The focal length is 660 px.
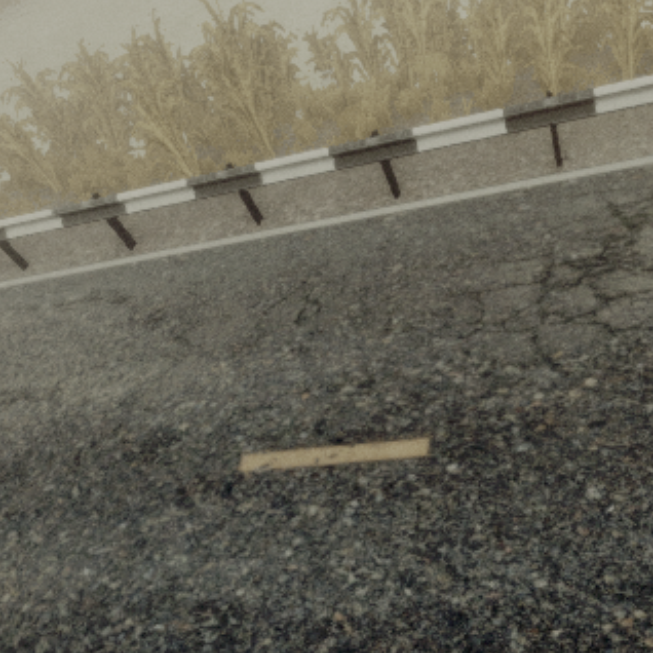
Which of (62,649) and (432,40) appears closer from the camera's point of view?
(62,649)

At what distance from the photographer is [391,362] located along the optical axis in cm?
619

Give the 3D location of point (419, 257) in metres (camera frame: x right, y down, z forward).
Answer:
(1.06, -0.72, 7.21)

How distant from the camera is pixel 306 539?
17.0 ft

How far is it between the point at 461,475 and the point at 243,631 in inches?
79.1

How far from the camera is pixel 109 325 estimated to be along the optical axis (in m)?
8.63

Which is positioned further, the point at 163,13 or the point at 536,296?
the point at 163,13

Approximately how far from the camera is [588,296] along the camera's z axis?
577 cm

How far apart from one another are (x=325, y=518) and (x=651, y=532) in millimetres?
2510

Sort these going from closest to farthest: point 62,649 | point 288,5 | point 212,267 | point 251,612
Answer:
1. point 251,612
2. point 62,649
3. point 212,267
4. point 288,5

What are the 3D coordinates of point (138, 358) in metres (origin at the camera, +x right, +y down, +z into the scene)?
(-2.03, 0.41, 7.86)

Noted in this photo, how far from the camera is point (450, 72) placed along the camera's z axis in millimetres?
9873

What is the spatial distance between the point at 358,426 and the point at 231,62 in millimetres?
6301

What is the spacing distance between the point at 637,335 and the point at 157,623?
4.55 m

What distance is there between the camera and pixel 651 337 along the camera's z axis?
5.15m

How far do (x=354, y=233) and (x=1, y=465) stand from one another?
457cm

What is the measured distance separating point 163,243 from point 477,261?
197 inches

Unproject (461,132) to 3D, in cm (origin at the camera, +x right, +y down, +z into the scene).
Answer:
(157, -216, 753)

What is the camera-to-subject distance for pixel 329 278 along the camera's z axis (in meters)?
7.58

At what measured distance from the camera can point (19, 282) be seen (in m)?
10.5

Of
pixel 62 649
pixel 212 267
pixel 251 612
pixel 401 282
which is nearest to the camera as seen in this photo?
pixel 251 612

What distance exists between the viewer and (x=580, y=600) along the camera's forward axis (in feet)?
13.0

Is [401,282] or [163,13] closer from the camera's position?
[401,282]
